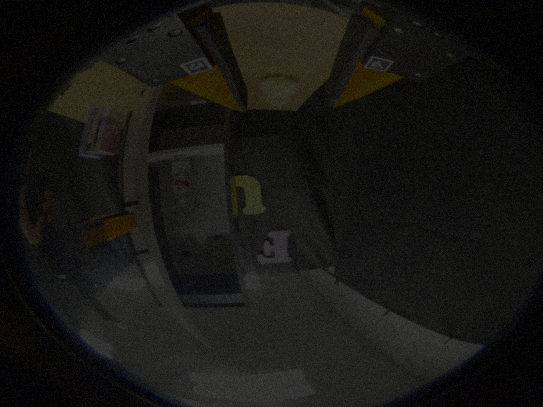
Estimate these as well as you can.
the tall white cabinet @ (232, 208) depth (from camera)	59.2 centimeters
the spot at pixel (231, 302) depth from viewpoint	66.3 centimeters
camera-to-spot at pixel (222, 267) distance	90.1 centimeters
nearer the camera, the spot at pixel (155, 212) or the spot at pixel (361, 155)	The spot at pixel (155, 212)
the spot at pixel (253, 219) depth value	145.0 centimeters
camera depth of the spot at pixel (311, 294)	287.3 centimeters
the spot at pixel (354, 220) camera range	117.9 centimeters
